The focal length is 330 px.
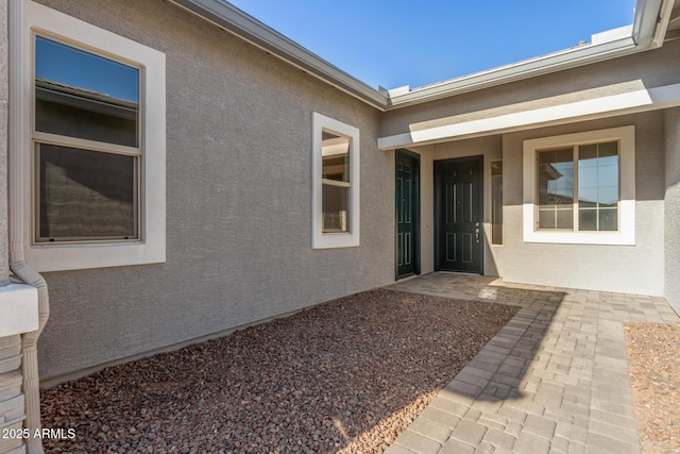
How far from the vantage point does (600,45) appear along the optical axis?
159 inches

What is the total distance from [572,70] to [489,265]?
4399 millimetres

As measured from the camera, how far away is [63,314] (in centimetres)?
260

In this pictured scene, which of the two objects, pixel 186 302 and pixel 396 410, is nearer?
pixel 396 410

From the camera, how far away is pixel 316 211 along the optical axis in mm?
4898

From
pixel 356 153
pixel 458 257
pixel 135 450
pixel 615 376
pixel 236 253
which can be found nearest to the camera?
pixel 135 450

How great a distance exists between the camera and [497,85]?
193 inches

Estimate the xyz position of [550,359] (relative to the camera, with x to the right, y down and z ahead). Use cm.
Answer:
(202, 127, 315)

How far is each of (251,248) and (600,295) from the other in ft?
19.4

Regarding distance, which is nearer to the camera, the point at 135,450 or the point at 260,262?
the point at 135,450

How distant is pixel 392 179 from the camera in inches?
267

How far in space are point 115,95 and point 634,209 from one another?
7532 millimetres

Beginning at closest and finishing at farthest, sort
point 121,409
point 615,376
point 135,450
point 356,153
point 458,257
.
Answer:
point 135,450
point 121,409
point 615,376
point 356,153
point 458,257

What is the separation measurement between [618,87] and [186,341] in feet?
19.6

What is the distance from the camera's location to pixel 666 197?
16.8ft

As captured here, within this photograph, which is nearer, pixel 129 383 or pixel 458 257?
pixel 129 383

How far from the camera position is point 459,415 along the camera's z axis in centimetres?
227

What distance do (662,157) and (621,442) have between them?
553cm

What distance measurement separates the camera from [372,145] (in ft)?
20.3

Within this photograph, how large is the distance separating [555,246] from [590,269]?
677mm

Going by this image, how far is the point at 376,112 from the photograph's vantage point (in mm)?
6254

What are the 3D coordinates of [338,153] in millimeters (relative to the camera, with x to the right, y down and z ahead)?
(-27, -1226, 5488)

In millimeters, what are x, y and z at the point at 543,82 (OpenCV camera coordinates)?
(2867, -2036, 4625)
